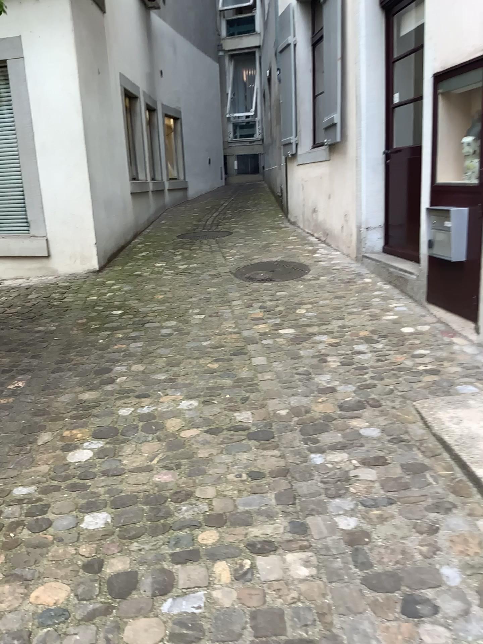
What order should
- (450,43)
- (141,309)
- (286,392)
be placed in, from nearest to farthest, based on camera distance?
(286,392) → (450,43) → (141,309)

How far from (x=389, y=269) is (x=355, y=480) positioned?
2846 millimetres

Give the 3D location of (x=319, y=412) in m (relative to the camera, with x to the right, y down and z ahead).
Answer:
(0.39, 0.48, 2.63)

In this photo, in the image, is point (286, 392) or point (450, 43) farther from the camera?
point (450, 43)

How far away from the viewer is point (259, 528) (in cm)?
193

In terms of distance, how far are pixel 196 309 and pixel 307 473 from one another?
2.17m

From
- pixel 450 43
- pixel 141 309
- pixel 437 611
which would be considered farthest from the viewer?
pixel 141 309

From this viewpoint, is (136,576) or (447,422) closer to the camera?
(136,576)

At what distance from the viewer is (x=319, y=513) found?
6.51 ft

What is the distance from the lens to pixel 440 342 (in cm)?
328

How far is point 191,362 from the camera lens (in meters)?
3.26

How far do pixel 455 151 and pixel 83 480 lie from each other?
2938 millimetres

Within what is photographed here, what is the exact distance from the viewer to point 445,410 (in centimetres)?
250

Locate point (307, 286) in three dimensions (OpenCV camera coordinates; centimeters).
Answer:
(56, -24, 451)

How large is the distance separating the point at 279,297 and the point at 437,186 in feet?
4.86

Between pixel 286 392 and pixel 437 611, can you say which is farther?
pixel 286 392

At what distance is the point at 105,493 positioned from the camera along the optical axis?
2.13 m

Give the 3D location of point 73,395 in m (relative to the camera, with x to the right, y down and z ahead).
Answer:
(-0.92, 0.44, 2.94)

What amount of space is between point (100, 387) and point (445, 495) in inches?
73.3

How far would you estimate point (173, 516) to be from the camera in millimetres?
2000

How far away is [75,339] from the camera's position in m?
3.72

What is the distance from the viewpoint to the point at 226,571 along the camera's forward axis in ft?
5.76

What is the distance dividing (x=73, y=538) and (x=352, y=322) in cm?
237
